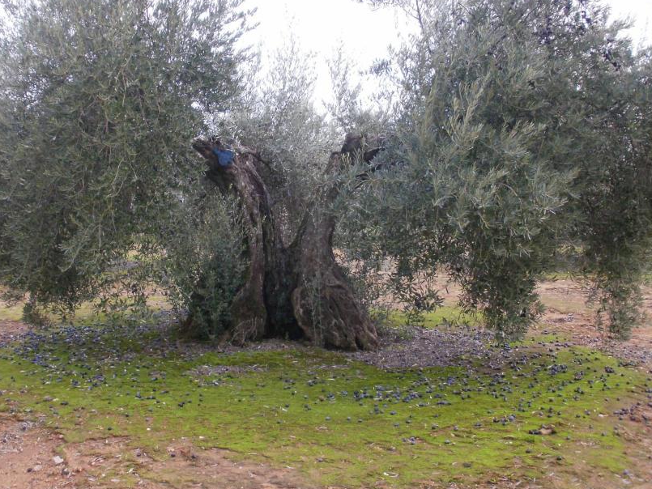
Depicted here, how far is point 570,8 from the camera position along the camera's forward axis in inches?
347

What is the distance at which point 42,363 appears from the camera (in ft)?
32.9

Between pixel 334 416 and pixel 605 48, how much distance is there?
6359mm

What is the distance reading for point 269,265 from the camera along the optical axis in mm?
11660

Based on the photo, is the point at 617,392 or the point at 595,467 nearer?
the point at 595,467

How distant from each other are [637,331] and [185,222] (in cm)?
1109

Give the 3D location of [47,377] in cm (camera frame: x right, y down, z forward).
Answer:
(-429, 205, 923)

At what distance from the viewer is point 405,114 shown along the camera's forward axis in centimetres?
855

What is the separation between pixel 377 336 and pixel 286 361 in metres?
2.03

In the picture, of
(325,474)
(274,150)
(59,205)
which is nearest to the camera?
(325,474)

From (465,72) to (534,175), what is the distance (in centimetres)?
179

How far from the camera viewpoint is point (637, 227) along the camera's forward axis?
30.6 ft

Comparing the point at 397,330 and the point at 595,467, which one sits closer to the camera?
the point at 595,467

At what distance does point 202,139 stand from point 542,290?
14.7 metres

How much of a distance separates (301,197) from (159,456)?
6.46m

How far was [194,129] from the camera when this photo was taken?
892cm

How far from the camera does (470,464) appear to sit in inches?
248

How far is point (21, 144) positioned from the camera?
26.8ft

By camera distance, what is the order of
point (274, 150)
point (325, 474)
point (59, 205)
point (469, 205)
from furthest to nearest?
point (274, 150) > point (59, 205) > point (469, 205) > point (325, 474)

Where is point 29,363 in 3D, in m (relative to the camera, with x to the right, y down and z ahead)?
(-4.98, 2.01, 10.06)

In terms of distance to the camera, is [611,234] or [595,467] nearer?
[595,467]

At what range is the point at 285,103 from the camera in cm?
1161

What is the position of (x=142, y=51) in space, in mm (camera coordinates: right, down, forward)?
(-2529, -2656, 8212)
